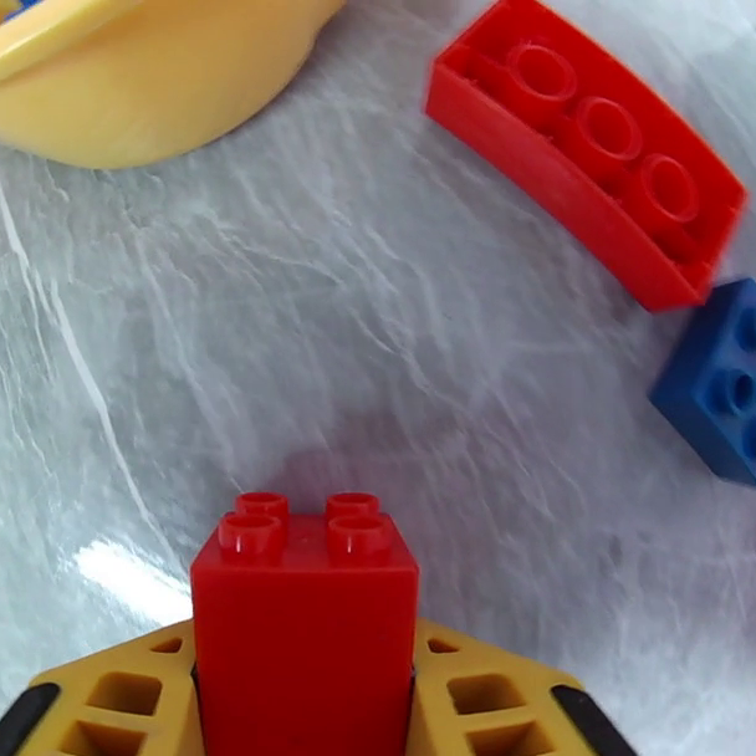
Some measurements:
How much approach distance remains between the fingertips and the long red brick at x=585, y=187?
Looks like 2.5 cm.
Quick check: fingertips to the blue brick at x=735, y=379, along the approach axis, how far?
0.7 cm from the fingertips.
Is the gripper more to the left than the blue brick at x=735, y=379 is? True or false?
True
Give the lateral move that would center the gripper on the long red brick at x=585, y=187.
4.7 cm right, roughly.
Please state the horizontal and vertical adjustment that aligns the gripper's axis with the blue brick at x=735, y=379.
Move the gripper 8.0 cm right and 5.2 cm up.
